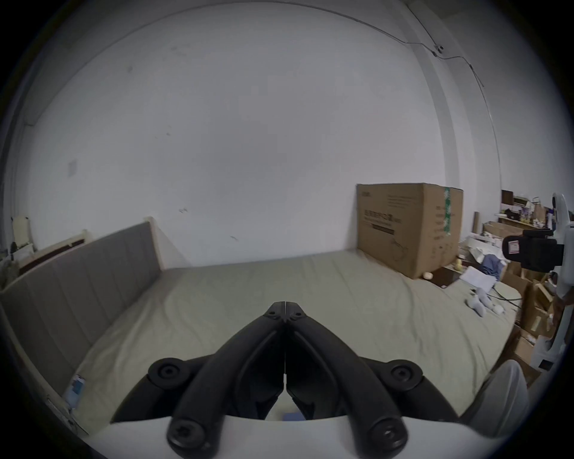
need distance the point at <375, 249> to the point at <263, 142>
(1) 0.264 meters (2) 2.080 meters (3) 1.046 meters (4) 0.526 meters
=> (3) 1.046 meters
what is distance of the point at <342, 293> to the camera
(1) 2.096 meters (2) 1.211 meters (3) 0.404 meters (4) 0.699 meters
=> (4) 0.699 meters
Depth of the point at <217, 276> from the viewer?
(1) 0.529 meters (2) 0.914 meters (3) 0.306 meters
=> (2) 0.914 meters
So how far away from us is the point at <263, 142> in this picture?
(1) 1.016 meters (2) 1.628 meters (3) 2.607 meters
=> (1) 1.016 meters
